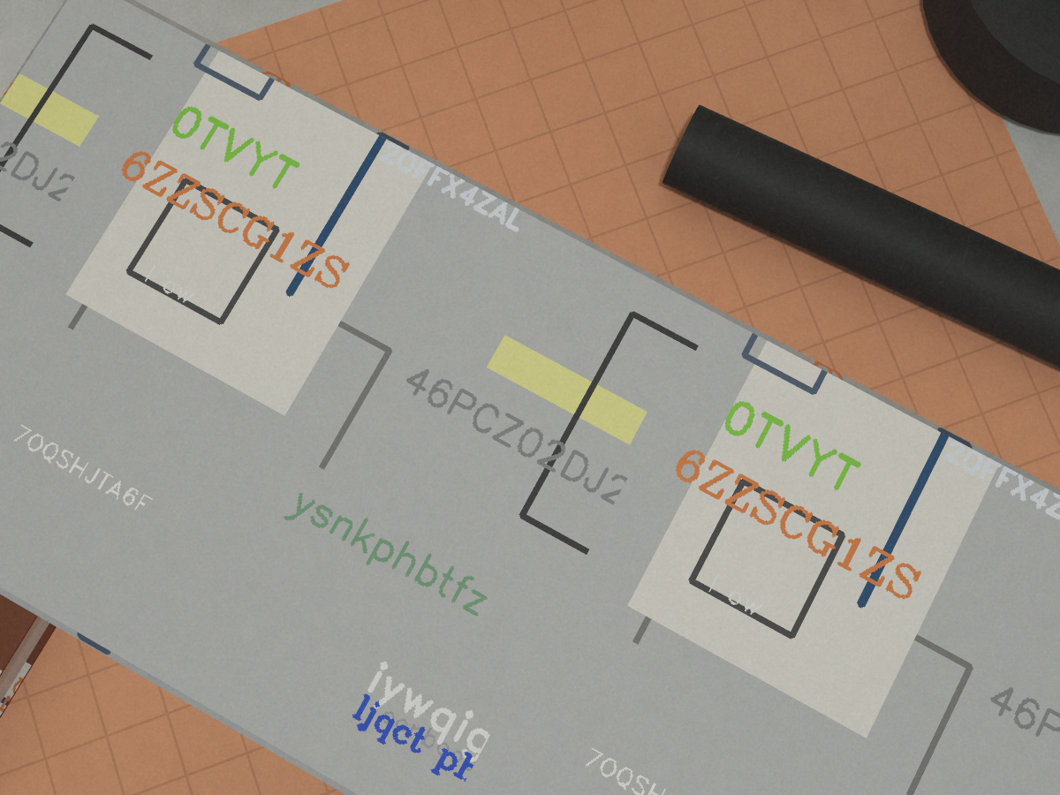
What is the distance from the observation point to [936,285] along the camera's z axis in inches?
12.29

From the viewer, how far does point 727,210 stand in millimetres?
324

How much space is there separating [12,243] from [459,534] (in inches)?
2.26

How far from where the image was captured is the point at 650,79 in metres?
0.344

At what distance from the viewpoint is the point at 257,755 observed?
0.313 meters

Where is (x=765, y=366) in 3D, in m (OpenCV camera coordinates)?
(0.025, -0.003, 0.116)

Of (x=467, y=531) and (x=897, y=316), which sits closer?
(x=467, y=531)

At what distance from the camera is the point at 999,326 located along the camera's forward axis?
313 millimetres

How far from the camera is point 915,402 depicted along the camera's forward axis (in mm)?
328

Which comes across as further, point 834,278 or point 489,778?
point 834,278

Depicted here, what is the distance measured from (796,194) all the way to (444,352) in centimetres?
21.9

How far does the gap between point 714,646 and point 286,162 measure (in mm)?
68

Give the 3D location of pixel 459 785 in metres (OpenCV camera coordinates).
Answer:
(-0.007, 0.039, 0.110)

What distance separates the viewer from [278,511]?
0.374ft

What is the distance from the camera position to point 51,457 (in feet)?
0.377

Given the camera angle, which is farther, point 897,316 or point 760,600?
point 897,316

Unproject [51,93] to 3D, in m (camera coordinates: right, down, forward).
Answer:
(-0.053, -0.033, 0.121)

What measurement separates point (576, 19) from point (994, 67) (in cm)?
12.6

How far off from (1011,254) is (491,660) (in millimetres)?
253

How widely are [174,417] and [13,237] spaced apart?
0.088 feet

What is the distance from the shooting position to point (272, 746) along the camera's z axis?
4.36 inches
